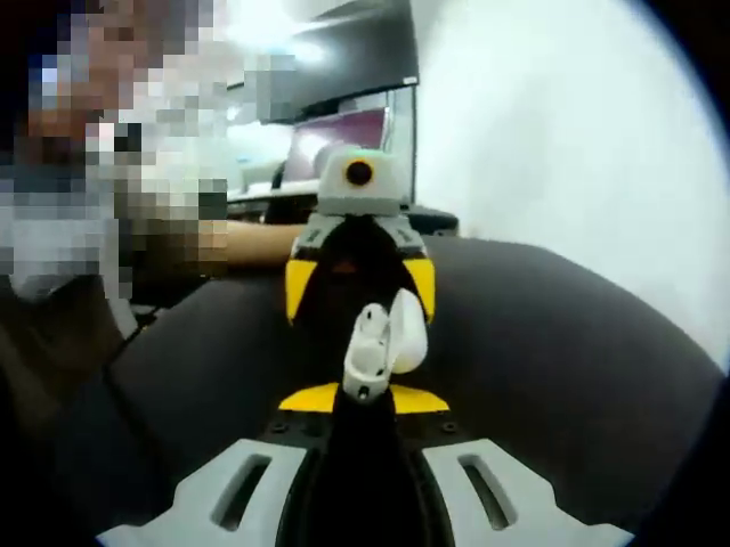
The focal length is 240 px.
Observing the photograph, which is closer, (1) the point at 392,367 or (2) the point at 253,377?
(1) the point at 392,367

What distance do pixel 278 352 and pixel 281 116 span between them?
813 mm

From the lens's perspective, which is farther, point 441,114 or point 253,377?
point 441,114

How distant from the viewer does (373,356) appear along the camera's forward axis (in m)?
0.092

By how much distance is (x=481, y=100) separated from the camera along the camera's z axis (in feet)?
2.456

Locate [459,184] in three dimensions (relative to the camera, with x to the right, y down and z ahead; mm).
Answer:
(499, -488, 1149)

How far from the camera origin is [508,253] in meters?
0.444

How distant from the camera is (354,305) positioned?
22.2 centimetres

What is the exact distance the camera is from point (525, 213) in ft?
2.036

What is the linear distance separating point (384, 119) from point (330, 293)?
1.778 feet

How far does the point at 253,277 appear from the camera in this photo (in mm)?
288

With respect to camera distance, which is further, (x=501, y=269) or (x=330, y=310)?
(x=501, y=269)

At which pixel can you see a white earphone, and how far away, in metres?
(365,356), 0.092 metres

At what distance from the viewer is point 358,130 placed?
589 millimetres

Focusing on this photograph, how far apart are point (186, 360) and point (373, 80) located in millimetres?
646

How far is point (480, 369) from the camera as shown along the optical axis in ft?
0.437

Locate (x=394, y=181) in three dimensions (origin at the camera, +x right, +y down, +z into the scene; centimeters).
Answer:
(2.6, -8.5, 20.5)

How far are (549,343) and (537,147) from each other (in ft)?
2.135
